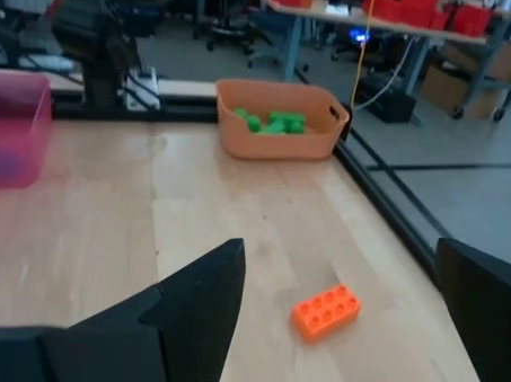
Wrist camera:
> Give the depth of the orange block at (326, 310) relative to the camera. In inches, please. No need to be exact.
13
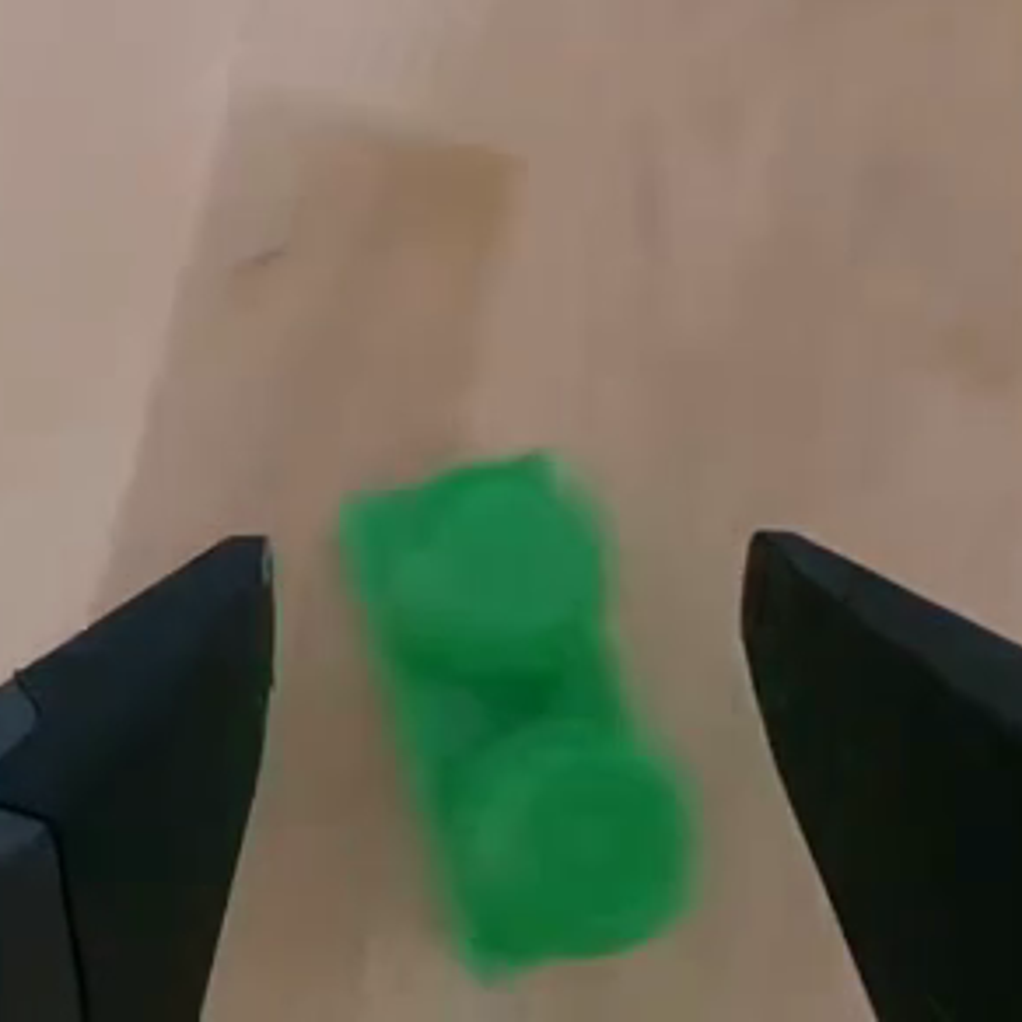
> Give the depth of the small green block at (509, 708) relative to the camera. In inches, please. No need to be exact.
5
